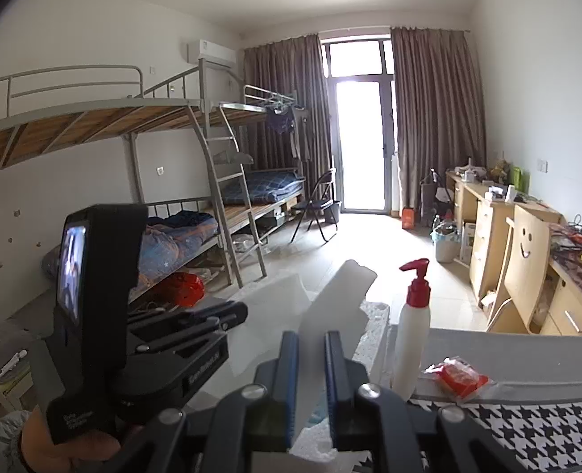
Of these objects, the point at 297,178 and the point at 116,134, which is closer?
the point at 116,134

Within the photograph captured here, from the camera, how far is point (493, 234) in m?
1.355

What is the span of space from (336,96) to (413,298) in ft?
12.491

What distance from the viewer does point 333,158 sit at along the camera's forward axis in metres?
3.675

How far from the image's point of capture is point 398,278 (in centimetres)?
205.7

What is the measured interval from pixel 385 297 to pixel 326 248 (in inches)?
41.74

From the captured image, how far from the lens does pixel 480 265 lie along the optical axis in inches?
60.59

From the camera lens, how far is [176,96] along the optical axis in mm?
2567

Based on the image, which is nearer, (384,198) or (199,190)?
(199,190)

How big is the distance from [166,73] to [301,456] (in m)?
3.401

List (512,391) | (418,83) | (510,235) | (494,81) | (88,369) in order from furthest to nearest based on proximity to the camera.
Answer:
(418,83)
(494,81)
(510,235)
(512,391)
(88,369)

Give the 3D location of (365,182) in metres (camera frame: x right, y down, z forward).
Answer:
(1.036, -0.787, 3.735)

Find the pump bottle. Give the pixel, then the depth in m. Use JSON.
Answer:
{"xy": [413, 327], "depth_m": 0.266}

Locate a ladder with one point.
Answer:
[235,215]

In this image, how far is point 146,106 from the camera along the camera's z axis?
1365mm

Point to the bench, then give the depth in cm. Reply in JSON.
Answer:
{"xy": [534, 367], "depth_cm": 27.3}

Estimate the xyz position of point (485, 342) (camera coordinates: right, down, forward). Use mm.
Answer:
(338, 176, 360)

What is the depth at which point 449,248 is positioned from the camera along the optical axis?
2.174 m

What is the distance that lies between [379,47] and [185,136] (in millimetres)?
2806

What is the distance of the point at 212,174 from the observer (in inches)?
69.93
